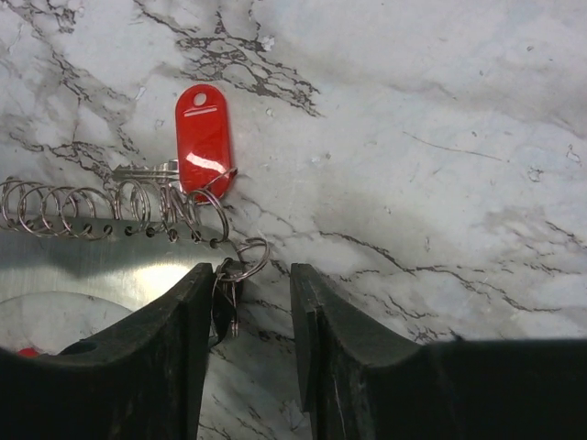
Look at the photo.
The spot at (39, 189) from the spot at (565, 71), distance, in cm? 21.7
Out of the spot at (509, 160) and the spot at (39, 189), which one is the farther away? spot at (39, 189)
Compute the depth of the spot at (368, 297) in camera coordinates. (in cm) 14.9
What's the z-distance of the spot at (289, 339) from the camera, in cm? 15.2
